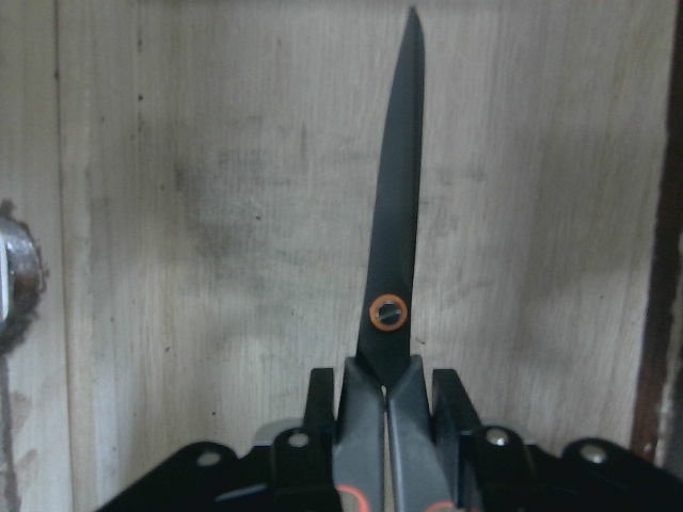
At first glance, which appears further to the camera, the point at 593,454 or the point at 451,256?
the point at 451,256

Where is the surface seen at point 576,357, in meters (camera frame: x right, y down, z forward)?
(0.096, 0.043, 0.206)

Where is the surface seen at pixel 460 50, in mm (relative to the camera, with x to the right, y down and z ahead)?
(43, -77, 185)

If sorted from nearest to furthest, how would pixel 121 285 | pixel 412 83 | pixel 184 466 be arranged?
pixel 184 466 → pixel 412 83 → pixel 121 285

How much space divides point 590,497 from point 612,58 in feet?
0.517

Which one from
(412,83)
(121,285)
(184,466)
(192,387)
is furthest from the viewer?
(192,387)

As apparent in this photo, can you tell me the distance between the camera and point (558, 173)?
0.629 ft

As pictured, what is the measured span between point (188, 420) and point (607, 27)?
0.227 metres

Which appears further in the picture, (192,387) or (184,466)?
(192,387)

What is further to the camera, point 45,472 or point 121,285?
point 121,285

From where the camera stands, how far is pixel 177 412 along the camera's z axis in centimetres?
20.7

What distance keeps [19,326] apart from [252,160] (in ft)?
0.318

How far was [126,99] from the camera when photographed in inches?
7.05

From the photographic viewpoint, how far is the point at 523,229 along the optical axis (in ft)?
0.643

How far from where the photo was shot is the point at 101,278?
0.171 m

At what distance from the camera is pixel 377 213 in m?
0.142

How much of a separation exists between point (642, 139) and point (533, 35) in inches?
2.28

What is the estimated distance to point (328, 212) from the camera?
198 millimetres

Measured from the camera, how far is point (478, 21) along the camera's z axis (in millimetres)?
185

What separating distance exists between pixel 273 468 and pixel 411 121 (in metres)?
0.098

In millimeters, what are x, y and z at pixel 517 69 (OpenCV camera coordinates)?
(64, -70, 185)

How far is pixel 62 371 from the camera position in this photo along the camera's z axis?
0.158 m

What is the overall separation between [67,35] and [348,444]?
0.144 metres
